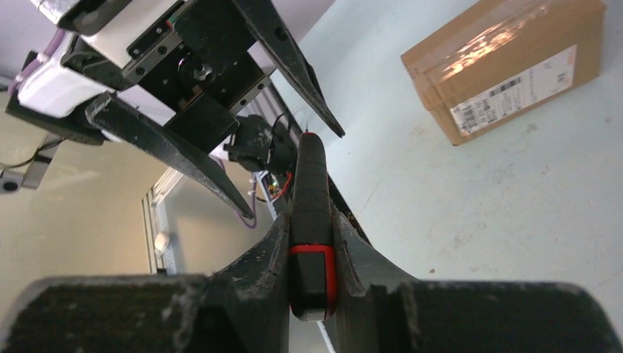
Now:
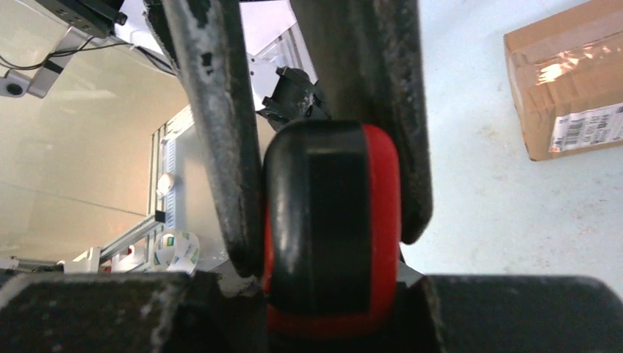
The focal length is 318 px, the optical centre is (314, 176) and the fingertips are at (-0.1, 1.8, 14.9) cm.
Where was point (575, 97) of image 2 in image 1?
[454, 91]
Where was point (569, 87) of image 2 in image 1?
[448, 85]
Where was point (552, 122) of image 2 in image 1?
[448, 113]
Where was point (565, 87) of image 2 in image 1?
[446, 86]
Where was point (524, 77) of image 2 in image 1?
[419, 85]
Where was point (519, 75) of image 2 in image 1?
[415, 84]
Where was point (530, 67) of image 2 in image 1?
[421, 76]
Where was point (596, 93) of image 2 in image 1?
[468, 85]
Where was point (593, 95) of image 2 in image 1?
[466, 88]
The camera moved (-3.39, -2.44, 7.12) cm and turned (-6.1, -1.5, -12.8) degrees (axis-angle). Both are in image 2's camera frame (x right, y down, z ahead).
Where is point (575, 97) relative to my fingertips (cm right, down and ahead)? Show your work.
Match in image 1: (454, 91)
Lens distortion: small
Without the rotation = (454, 91) rotated by (6.1, 1.5, 12.8) degrees = (488, 89)
Disparity in x = 488 - 575 = -87 px
Pixels from centre = 488 - 314 = 174 px
Depth = (focal length * move right - pixels from centre * move ahead) / disparity = (318 * (-3.39) - 174 * 7.12) / (-87) = (-1078.02 - 1238.88) / (-87) = -2316.9 / (-87) = 26.6 cm
Right of the camera ~ 22.2 cm
Down from the camera ~ -6.8 cm
Offset = (right, down, depth) - fingertips = (22.2, -6.8, 26.6) - (-0.1, 1.8, 14.9) = (22.3, -8.6, 11.7) cm
Would the fingertips close on that exact spot? no
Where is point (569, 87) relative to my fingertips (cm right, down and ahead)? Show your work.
Match in image 1: (448, 85)
Lens distortion: small
Without the rotation = (448, 85) rotated by (6.1, 1.5, 12.8) degrees = (484, 81)
Disparity in x = 484 - 569 = -85 px
Pixels from centre = 484 - 314 = 170 px
Depth = (focal length * move right - pixels from centre * move ahead) / disparity = (318 * (-3.39) - 170 * 7.12) / (-85) = (-1078.02 - 1210.4) / (-85) = -2288.42 / (-85) = 26.9 cm
Right of the camera ~ 21.9 cm
Down from the camera ~ -7.7 cm
Offset = (right, down, depth) - fingertips = (21.9, -7.7, 26.9) - (-0.1, 1.8, 14.9) = (22.0, -9.5, 12.0) cm
Would the fingertips close on that exact spot? no
